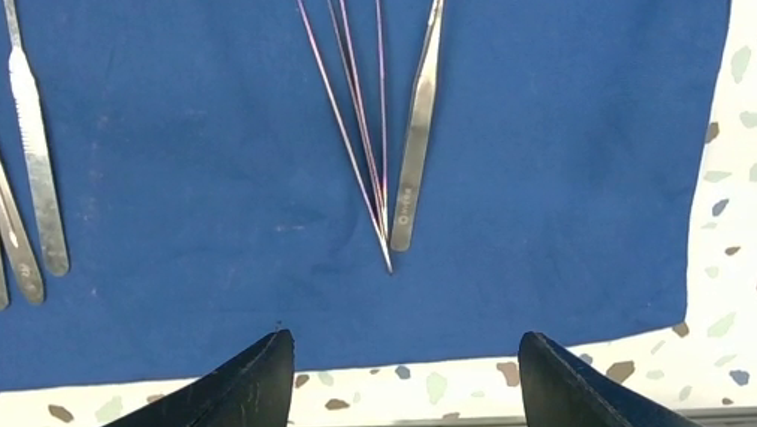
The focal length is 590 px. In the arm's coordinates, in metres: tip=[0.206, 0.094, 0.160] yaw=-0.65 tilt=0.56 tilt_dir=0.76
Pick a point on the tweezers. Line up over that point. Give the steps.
Tweezers: at (424, 86)
Where the gripper would land: (380, 218)
Error right in the image ≈ 0.020 m
Error up in the image ≈ 0.061 m
Image right, in the arm's axes = (cos(yaw), sin(yaw)) = (cos(-0.65), sin(-0.65)) = (0.796, -0.605)
Image up, in the arm's axes = (-sin(yaw), cos(yaw)) = (0.605, 0.796)
Move = error right × image right + error up × image up = 0.020 × (0.796, -0.605) + 0.061 × (0.605, 0.796) = (0.053, 0.036) m
New position = tip + move = (0.206, 0.094) + (0.053, 0.036) = (0.259, 0.130) m
Distance to move = √(0.053² + 0.036²) = 0.064 m
Lined up before the move (within 0.02 m)? 0.064 ≥ 0.02, so no
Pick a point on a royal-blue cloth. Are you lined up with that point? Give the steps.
Royal-blue cloth: at (214, 217)
Where the gripper would land: (380, 218)
Error right in the image ≈ -0.079 m
Error up in the image ≈ 0.001 m
Image right, in the arm's axes = (cos(yaw), sin(yaw)) = (cos(-0.65), sin(-0.65)) = (0.796, -0.605)
Image up, in the arm's axes = (-sin(yaw), cos(yaw)) = (0.605, 0.796)
Move = error right × image right + error up × image up = -0.079 × (0.796, -0.605) + 0.001 × (0.605, 0.796) = (-0.062, 0.049) m
New position = tip + move = (0.206, 0.094) + (-0.062, 0.049) = (0.144, 0.143) m
Distance to move = √((-0.062)² + 0.049²) = 0.079 m
Lined up (within 0.02 m)? 0.079 ≥ 0.02, so no
